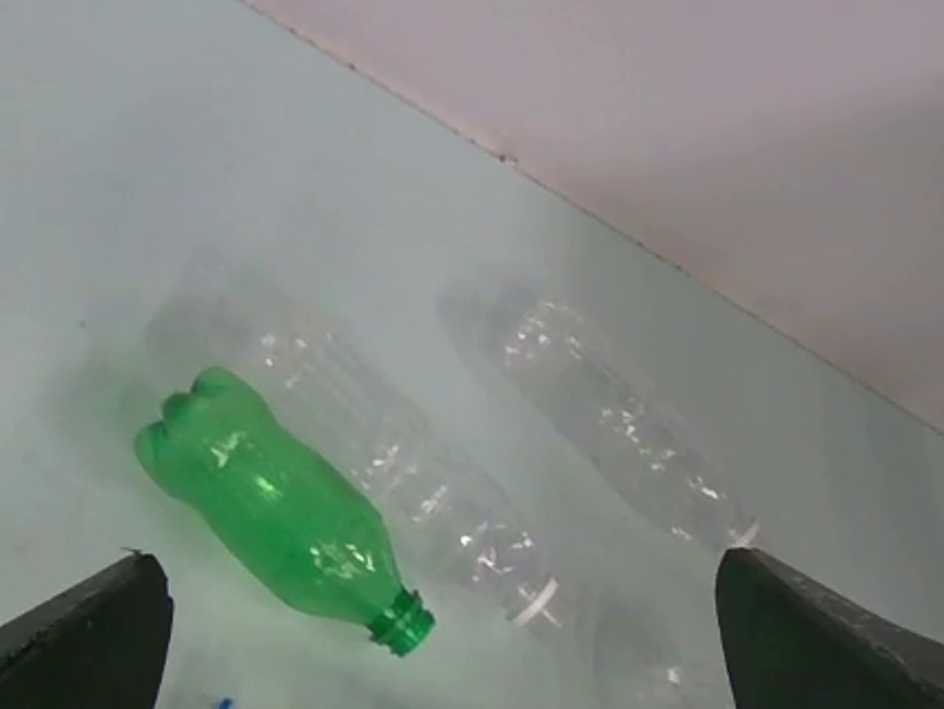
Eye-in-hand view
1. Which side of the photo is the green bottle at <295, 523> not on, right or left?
right
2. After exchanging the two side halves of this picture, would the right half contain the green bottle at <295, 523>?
yes
